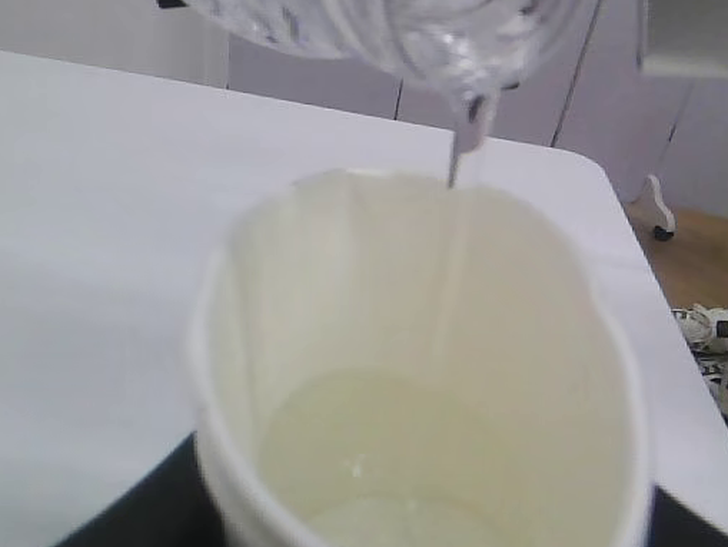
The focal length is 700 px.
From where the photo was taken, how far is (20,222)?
339 mm

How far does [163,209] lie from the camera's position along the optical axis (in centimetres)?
36.9

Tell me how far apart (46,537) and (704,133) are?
2.036 m

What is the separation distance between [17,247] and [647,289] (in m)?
0.309

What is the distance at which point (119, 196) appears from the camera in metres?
0.373

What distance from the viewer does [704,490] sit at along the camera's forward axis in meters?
0.257

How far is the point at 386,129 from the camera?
20.06 inches

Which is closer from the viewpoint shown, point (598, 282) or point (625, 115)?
point (598, 282)

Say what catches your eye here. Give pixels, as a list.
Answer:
- cup (552, 381)

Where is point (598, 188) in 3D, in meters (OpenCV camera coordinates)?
(0.158, -0.057, 0.472)

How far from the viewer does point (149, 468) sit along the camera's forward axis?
0.228 m

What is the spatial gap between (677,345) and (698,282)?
1.698 m

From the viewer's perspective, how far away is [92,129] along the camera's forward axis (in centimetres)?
43.5

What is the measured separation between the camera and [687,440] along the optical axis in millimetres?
278

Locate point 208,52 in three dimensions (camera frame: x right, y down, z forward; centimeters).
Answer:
(-32.8, -46.6, 149.6)

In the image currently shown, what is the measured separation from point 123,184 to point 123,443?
188 millimetres

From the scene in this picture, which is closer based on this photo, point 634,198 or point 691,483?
point 691,483

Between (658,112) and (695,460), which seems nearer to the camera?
(695,460)
